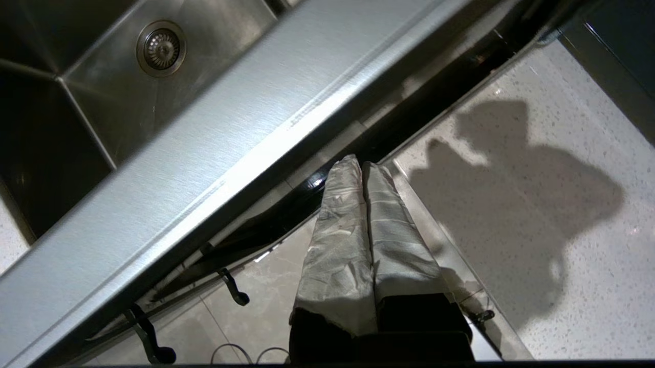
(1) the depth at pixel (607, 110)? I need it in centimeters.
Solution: 31 centimeters
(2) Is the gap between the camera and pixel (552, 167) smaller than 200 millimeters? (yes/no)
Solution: no
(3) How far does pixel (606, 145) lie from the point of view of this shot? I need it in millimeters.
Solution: 312 millimeters
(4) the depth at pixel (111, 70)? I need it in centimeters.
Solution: 67 centimeters
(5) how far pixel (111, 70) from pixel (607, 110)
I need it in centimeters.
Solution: 80 centimeters
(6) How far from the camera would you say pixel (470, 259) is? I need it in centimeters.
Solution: 35 centimeters
